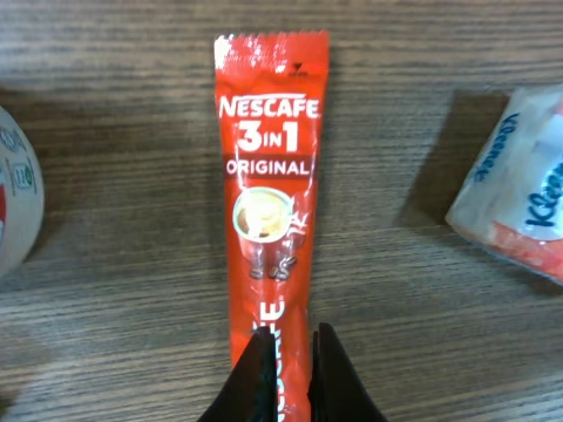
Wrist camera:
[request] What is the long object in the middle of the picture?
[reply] It is a red Nescafe 3 in 1 Original stick sachet.
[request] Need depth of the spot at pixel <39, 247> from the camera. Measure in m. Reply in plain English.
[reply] The camera sees the spot at pixel <39, 247> at a depth of 0.120 m.
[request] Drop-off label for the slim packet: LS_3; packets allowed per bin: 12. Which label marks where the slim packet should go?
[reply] The slim packet should go to LS_3.
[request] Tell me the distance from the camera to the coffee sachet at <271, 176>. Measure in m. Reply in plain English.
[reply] In camera coordinates, the coffee sachet at <271, 176> has a depth of 0.110 m.
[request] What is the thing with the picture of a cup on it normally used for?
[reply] Making a cup of instant coffee
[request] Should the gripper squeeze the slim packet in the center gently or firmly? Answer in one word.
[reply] Gently
